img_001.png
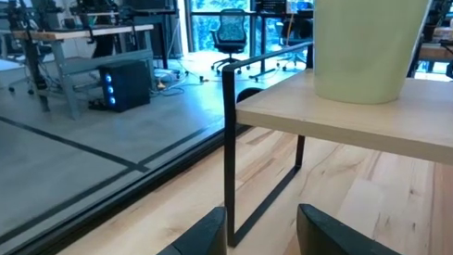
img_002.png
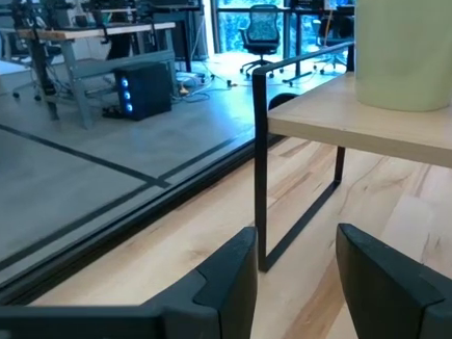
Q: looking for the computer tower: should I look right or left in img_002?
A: left
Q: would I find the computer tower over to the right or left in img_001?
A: left
